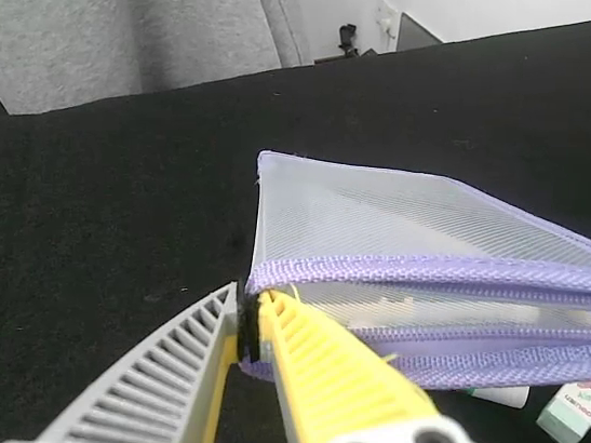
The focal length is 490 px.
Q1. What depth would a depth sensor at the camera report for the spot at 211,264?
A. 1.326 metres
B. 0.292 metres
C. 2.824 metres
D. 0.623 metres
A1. B. 0.292 metres

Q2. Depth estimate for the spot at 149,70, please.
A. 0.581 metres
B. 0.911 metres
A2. A. 0.581 metres

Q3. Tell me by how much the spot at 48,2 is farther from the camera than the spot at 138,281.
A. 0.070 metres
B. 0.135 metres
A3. B. 0.135 metres

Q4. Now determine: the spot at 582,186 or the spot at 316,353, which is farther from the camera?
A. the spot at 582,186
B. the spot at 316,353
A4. A. the spot at 582,186

